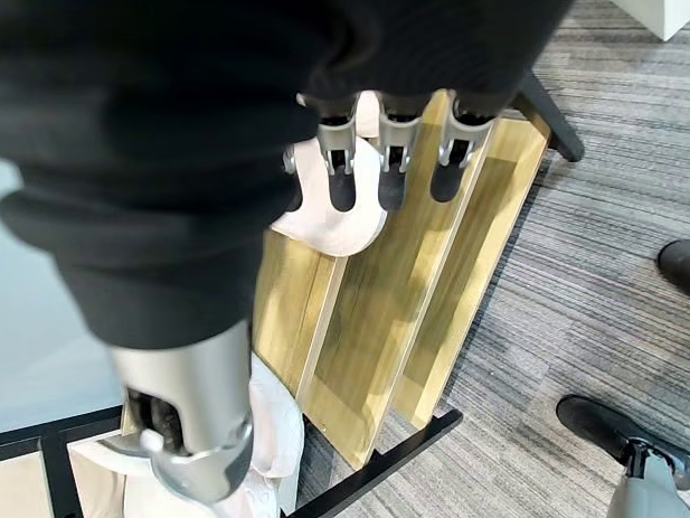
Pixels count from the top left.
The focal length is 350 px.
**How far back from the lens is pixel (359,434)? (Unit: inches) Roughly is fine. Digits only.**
19

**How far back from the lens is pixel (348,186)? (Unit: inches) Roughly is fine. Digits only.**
7

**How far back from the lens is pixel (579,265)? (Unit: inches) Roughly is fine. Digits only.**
23

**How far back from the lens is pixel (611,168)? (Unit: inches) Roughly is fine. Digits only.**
22

